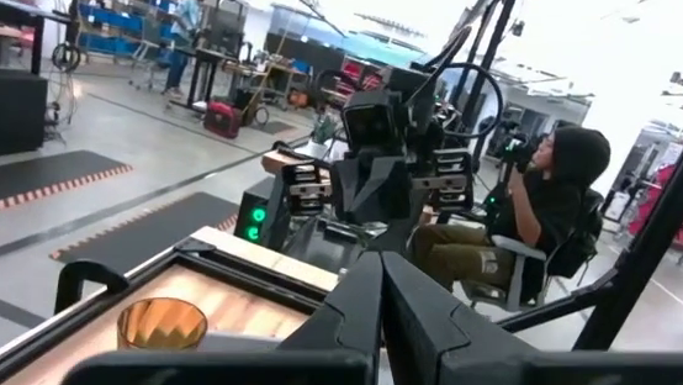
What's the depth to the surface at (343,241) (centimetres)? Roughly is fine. 290
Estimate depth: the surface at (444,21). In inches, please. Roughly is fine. 194
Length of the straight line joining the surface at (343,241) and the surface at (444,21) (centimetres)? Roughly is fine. 342
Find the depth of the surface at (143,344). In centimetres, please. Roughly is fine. 42
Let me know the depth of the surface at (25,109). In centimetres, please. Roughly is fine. 297
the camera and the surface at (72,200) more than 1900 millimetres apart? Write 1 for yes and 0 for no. 1
